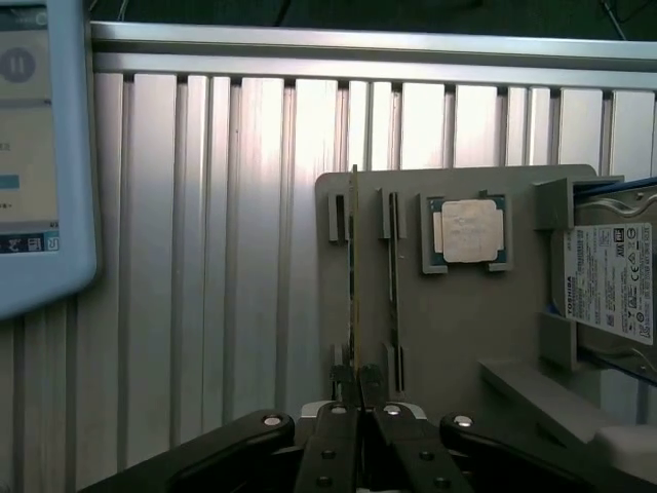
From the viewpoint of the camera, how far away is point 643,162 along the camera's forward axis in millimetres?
303

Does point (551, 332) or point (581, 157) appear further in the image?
point (581, 157)

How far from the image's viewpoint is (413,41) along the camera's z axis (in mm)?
299

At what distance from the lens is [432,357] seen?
0.296m

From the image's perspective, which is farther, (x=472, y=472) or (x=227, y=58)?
(x=227, y=58)

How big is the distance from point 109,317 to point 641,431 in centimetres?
32.4

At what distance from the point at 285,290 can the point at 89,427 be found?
18.2cm

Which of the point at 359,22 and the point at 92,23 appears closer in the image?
the point at 92,23

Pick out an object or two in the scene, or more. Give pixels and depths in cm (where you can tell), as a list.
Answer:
- pale-framed screen (41, 154): 26.7 cm
- hard drive (611, 282): 22.8 cm
- processor chip (467, 231): 28.1 cm
- ram (353, 278)

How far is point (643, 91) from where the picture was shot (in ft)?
0.993

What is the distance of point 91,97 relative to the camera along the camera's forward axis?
0.280 metres

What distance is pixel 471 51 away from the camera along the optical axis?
11.78 inches

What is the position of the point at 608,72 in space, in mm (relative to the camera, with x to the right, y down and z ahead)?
(213, -136, 302)

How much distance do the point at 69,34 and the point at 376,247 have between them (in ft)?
0.830

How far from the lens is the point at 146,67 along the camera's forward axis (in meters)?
0.298

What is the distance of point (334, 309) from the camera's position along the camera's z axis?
0.296 metres

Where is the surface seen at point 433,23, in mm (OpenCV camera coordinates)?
(295, -635, 1113)

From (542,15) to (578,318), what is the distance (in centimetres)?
120.1
